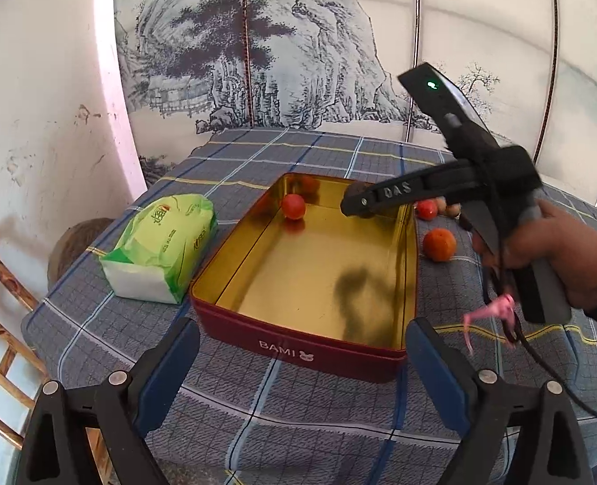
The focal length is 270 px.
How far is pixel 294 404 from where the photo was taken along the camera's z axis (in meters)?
0.18

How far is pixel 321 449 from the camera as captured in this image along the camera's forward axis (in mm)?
146

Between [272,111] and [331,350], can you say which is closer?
[331,350]

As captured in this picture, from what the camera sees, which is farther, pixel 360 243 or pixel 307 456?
pixel 360 243

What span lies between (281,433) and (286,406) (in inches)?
0.94

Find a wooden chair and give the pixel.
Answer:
(6, 361)

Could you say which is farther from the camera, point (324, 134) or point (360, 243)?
point (324, 134)

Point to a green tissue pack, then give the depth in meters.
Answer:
(163, 245), 0.243 meters

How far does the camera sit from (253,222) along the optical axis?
308 millimetres

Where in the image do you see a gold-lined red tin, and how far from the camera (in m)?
[216, 279], 0.248 m

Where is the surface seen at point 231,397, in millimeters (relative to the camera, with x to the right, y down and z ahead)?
(-53, 120, 182)

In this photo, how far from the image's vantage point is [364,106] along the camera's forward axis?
0.73m

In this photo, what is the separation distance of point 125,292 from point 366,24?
2.723 feet

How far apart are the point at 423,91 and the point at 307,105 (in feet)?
2.22

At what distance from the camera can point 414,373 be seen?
19.3cm

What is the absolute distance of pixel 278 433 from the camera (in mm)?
156

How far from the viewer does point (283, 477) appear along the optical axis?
13.4 centimetres

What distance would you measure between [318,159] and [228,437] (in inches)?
19.68

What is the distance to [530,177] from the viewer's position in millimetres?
111

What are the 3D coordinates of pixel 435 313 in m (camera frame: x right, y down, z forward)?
(0.136, 0.070, 0.240)
